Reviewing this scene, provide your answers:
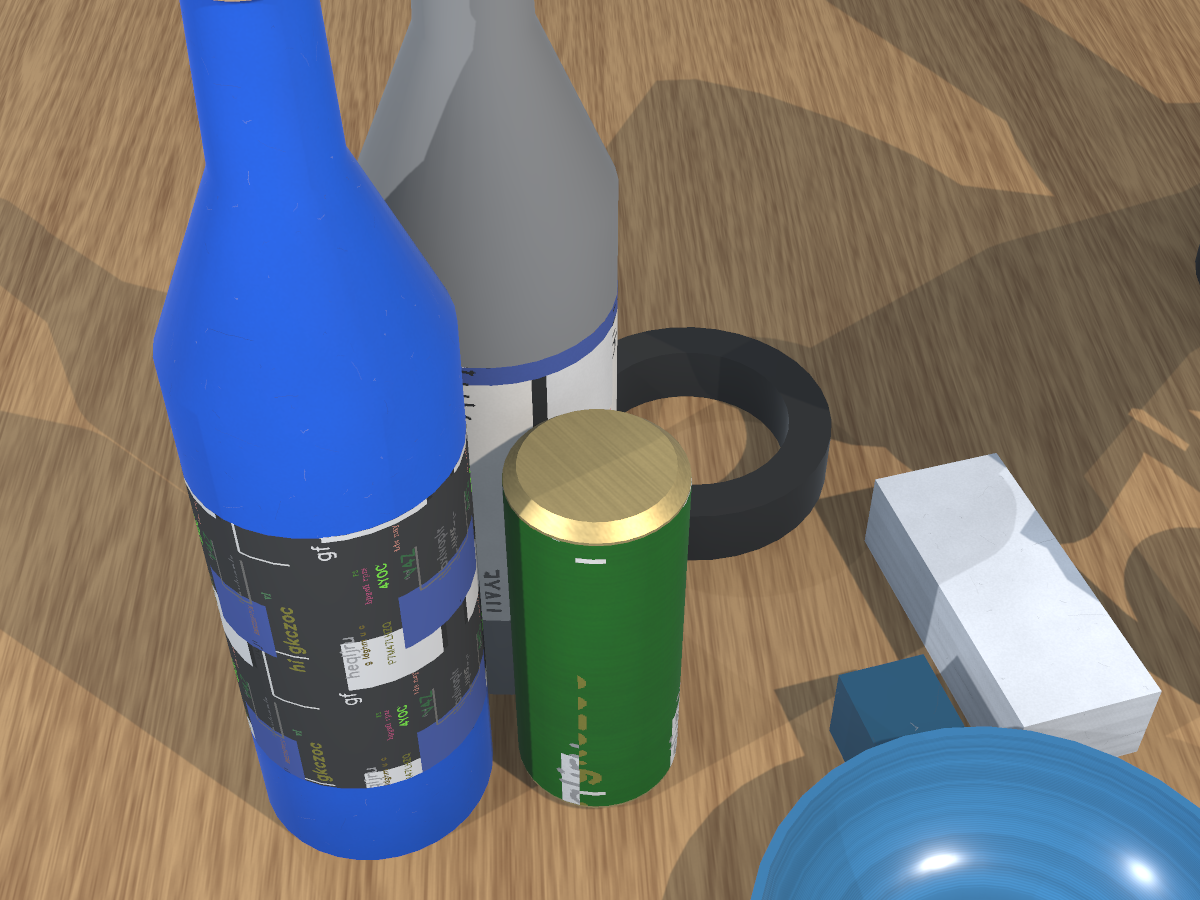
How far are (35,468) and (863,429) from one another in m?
0.335

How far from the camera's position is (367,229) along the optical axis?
14.14 inches

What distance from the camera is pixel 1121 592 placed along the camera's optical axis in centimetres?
57.3

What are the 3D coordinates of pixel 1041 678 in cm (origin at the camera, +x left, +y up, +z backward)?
(-14.3, -7.4, -50.3)

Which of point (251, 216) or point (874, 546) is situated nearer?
point (251, 216)

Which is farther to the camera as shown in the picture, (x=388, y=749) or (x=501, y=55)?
(x=388, y=749)

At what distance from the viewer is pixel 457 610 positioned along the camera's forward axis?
439 millimetres

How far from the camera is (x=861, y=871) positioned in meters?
0.475

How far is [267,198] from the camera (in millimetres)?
344

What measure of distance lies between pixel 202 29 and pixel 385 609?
0.161 m

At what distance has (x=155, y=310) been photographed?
693 millimetres

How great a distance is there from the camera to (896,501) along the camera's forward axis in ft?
1.840

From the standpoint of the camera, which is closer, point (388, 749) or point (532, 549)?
point (532, 549)

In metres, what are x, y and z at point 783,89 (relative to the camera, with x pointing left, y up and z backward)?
(-0.098, 0.192, -0.827)

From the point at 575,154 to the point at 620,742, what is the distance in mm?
181

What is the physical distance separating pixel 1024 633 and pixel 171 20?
61.2cm

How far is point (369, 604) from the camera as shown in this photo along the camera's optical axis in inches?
16.13
